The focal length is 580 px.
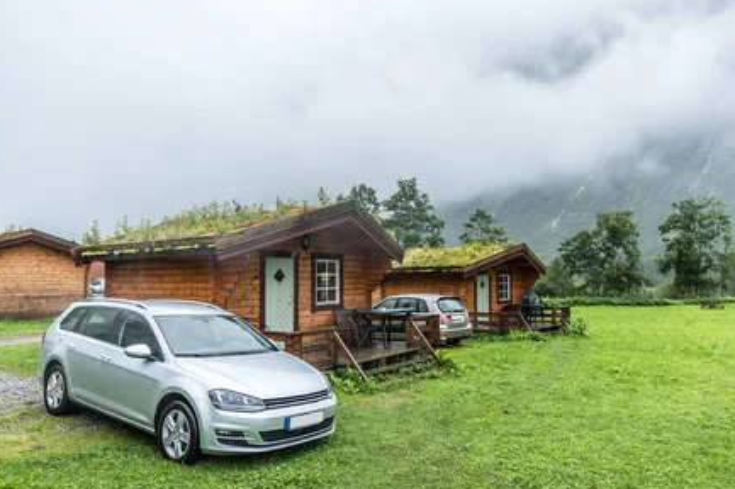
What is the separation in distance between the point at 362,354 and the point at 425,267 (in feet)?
37.2

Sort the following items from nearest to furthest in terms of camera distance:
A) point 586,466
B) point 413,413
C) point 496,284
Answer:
1. point 586,466
2. point 413,413
3. point 496,284

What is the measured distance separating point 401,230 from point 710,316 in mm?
39712

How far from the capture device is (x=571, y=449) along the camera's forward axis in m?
7.00

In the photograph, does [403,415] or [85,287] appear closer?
[403,415]

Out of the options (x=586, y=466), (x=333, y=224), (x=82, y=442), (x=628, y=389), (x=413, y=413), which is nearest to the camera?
(x=586, y=466)

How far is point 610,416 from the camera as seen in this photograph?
8603 mm

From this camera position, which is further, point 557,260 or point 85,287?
point 557,260

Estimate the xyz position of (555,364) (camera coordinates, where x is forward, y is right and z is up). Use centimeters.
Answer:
(1415, 468, -296)

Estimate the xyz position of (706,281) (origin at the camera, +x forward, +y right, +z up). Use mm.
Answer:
(59879, 36668, -4007)

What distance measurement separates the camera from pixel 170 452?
6771 millimetres

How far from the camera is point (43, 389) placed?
9.09 meters

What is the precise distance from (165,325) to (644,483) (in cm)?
586

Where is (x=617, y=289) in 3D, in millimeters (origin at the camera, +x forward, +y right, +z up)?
(60353, 26781, -4864)

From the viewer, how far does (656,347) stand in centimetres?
1751

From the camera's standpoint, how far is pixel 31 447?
730 cm

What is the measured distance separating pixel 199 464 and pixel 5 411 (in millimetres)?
4401

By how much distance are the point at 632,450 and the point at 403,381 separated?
17.3ft

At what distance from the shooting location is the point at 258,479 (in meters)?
6.12

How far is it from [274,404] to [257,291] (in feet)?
21.0

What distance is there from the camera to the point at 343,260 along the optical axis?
48.6ft

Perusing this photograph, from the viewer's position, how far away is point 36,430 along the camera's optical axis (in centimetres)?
809

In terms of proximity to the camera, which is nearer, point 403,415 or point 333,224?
point 403,415
